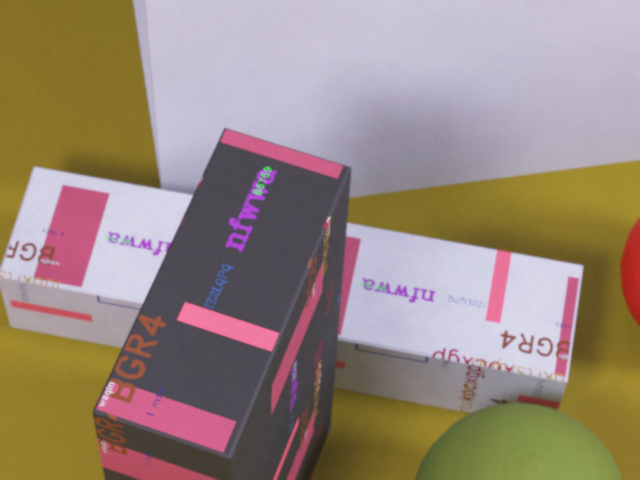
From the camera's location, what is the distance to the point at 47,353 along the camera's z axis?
650 millimetres

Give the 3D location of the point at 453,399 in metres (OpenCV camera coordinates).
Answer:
(0.047, 0.056, 0.636)

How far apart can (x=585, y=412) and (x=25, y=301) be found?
201 millimetres

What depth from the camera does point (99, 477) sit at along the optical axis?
62.6 centimetres

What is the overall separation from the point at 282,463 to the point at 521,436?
0.077m

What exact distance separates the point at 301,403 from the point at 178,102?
12.7 cm

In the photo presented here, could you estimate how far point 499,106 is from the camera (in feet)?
2.135

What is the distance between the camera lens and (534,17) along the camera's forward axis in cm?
60.8

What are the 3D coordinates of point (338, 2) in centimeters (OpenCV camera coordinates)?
(0.6, -7.6, 58.3)

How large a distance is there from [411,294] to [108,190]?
113mm

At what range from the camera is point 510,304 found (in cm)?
62.2

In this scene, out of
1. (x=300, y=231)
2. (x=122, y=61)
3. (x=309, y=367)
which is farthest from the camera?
(x=122, y=61)

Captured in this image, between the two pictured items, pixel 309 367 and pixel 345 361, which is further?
pixel 345 361

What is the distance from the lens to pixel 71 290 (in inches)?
24.44

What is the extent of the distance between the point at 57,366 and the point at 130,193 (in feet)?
0.221

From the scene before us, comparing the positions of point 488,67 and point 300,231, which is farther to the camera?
point 488,67

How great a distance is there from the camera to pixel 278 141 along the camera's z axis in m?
0.646

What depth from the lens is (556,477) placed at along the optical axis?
0.557 metres

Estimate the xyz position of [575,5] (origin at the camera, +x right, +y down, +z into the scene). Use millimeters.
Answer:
(85, -78, 606)

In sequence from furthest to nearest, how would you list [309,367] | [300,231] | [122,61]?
1. [122,61]
2. [309,367]
3. [300,231]

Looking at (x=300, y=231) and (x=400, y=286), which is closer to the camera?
(x=300, y=231)

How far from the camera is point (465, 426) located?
22.74 inches

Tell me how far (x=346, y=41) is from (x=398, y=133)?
0.063 meters
